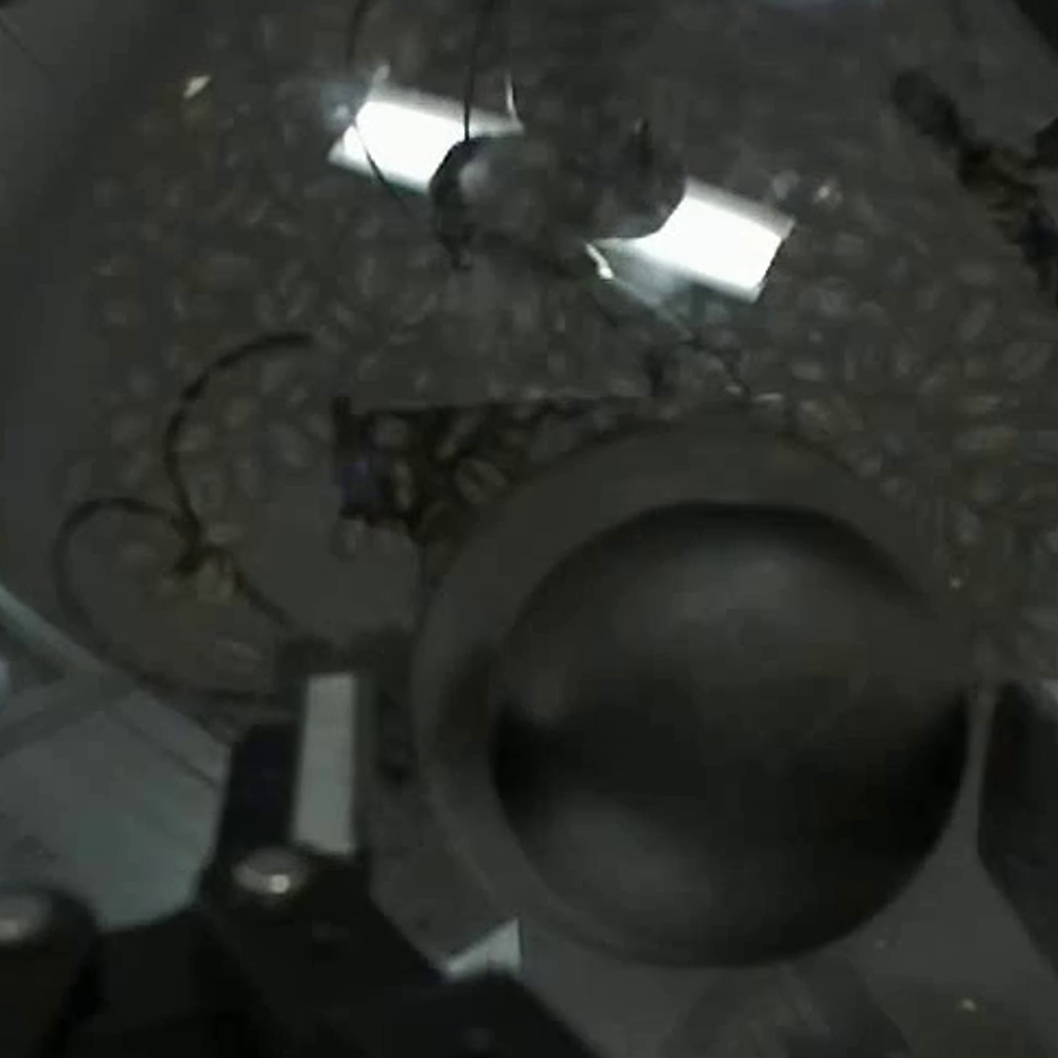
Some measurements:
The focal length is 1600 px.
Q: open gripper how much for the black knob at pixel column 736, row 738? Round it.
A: 0.05 meters.
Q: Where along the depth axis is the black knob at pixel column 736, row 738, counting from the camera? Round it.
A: 0.16 meters.
